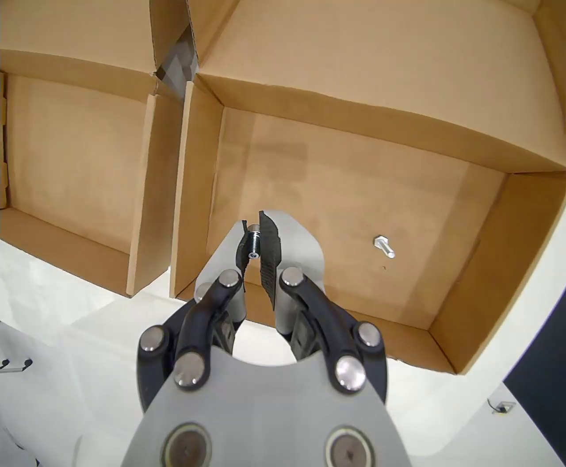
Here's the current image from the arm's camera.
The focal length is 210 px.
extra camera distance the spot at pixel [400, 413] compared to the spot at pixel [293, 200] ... 73 mm
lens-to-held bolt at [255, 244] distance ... 125 mm
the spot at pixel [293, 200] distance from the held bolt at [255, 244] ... 128 mm
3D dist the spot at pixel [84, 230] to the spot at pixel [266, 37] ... 332 mm
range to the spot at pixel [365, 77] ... 149 mm
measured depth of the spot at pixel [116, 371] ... 340 mm
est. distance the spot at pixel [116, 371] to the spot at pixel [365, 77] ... 513 mm
